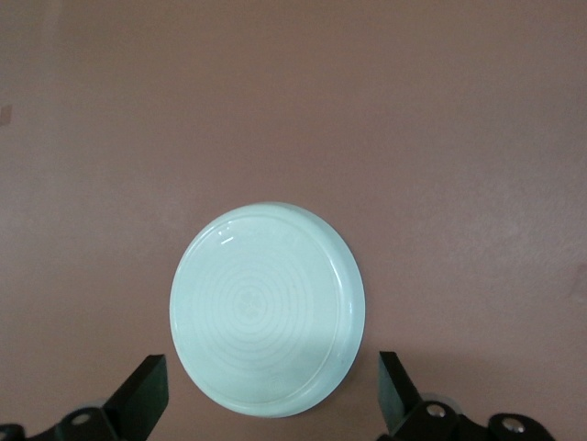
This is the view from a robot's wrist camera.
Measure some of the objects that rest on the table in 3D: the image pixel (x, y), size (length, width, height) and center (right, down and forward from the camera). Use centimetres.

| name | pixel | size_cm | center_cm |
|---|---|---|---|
| light blue plate | [267, 310] | [16.4, 16.0, 2.9] | [-2.6, 7.0, 29.1] |

